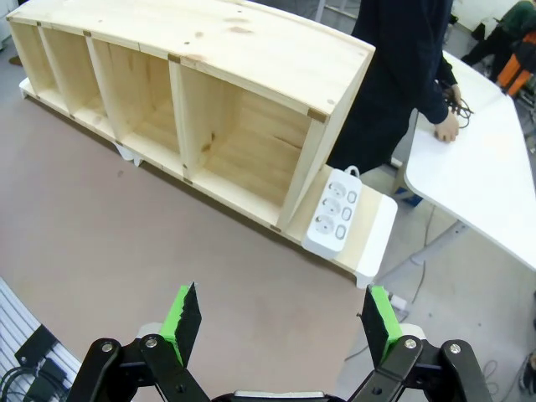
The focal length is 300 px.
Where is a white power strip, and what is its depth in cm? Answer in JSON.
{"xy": [335, 209], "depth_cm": 54.7}
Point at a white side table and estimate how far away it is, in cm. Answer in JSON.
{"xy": [494, 184], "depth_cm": 83.1}
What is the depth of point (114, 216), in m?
0.57
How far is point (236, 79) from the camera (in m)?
0.33
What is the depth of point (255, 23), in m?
0.39
